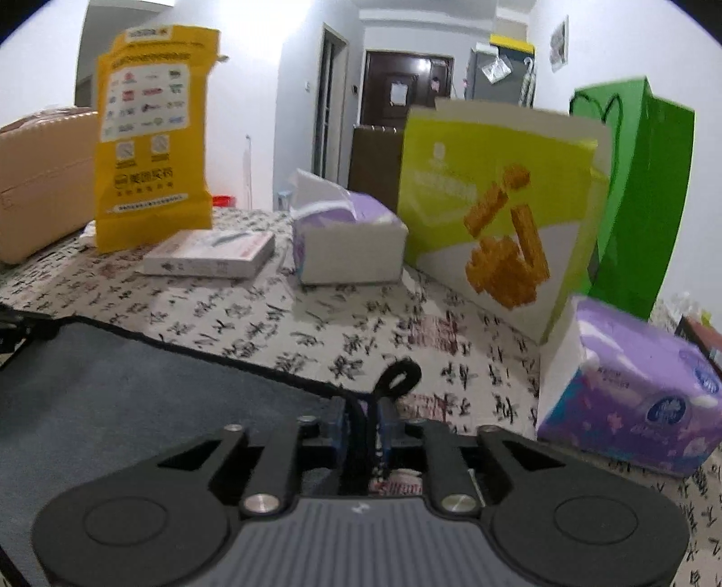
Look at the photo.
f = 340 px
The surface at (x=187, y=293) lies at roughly 0.28 meters from the camera.
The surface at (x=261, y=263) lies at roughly 0.33 meters from the camera.
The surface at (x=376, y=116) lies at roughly 3.85 meters from the camera.
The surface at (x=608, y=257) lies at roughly 0.24 meters from the camera.
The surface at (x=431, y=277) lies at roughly 0.34 meters from the camera.
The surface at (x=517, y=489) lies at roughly 0.06 meters from the camera.
